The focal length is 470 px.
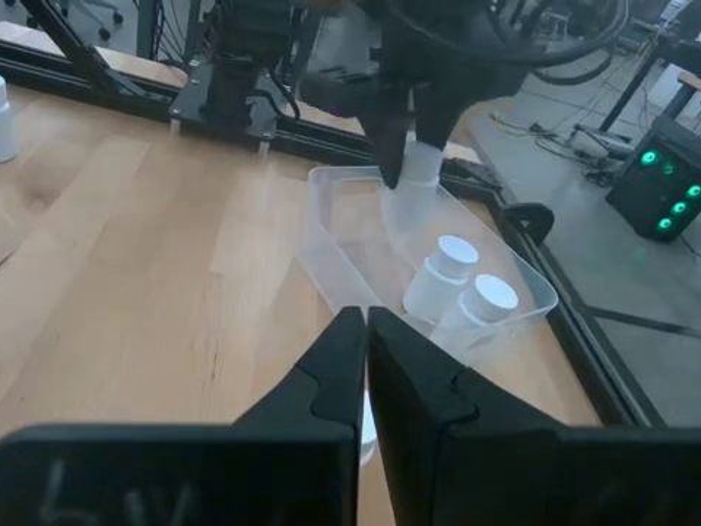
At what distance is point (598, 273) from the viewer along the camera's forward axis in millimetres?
2479

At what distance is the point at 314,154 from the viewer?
587 mm

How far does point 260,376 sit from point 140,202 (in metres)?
0.210

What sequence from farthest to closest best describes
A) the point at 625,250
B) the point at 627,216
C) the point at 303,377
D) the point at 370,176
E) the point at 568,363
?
the point at 627,216 > the point at 625,250 > the point at 370,176 > the point at 568,363 > the point at 303,377

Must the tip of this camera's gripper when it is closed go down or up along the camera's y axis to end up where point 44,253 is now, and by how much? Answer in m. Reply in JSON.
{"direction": "up", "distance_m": 0.025}

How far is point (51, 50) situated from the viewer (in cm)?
57.0

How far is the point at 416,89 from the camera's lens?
1.142 ft

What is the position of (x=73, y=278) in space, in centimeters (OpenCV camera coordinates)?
(-20.1, 1.1, 33.0)

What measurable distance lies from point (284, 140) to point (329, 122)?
0.454ft

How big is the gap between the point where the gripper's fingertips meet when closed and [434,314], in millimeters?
306

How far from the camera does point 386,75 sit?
1.063ft

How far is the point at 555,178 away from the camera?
3361 millimetres

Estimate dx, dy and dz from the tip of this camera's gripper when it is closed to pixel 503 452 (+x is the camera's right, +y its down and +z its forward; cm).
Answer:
(1.2, 0.1, -6.2)

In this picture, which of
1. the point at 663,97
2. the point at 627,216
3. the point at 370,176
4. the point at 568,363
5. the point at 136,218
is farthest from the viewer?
the point at 663,97

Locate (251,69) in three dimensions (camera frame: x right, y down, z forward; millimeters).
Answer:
(-115, -224, 540)

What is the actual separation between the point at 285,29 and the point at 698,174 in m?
3.071

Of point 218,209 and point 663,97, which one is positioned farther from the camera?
point 663,97

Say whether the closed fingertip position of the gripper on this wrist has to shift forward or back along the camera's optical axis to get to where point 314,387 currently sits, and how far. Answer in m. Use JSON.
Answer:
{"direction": "back", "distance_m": 0.042}

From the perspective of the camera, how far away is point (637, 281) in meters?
2.541

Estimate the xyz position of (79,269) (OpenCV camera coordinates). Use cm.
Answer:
(-20.1, 0.5, 33.7)

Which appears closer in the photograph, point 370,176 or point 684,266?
point 370,176

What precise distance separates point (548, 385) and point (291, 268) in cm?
24.1

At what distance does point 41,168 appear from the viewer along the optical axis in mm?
410

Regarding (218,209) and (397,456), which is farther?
(218,209)

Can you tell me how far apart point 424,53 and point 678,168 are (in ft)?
10.523

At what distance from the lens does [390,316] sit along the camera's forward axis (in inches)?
4.00

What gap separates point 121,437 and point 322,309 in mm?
359
